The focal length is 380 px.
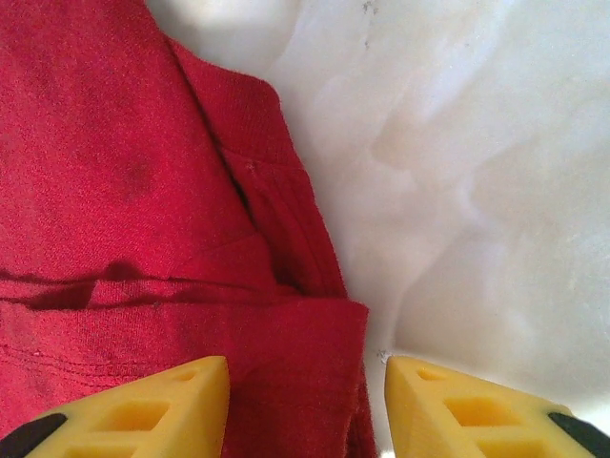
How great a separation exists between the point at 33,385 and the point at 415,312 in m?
0.140

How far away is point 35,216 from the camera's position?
122 millimetres

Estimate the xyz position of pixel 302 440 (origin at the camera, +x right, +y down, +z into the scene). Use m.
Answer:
(-0.001, 0.050, 0.090)

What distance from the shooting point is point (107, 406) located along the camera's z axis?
0.066 meters

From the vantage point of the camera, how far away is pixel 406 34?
8.5cm

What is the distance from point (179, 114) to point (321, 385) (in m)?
0.077

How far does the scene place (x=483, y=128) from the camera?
83mm

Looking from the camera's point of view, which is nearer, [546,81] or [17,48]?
[546,81]

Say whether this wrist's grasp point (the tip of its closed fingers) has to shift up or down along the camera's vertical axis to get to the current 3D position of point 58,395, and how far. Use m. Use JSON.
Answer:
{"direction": "down", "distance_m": 0.022}

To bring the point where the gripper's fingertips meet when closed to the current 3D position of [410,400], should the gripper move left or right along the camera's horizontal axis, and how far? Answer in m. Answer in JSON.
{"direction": "right", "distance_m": 0.020}

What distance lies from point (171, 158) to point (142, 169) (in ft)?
0.033

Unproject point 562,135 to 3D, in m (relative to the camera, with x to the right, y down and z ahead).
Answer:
(0.054, -0.020, 0.077)

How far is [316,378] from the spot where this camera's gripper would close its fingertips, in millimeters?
4

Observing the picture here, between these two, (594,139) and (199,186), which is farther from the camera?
(199,186)

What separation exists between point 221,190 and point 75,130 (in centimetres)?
4.6

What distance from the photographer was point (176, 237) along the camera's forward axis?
10.5 centimetres

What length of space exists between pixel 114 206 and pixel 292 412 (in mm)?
76

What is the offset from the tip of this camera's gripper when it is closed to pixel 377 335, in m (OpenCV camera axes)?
(0.019, -0.007, 0.010)

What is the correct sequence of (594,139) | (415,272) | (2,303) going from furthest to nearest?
(2,303) → (415,272) → (594,139)

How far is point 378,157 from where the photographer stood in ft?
0.305

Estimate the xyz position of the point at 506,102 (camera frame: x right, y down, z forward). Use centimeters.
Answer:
(4.3, -2.8, 8.0)

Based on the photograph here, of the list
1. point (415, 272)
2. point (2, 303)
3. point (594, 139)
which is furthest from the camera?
point (2, 303)

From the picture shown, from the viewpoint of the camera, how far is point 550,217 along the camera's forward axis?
0.266 ft

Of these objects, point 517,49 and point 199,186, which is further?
point 199,186

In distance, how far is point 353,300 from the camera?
0.104 meters

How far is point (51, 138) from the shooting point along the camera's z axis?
10.7 centimetres
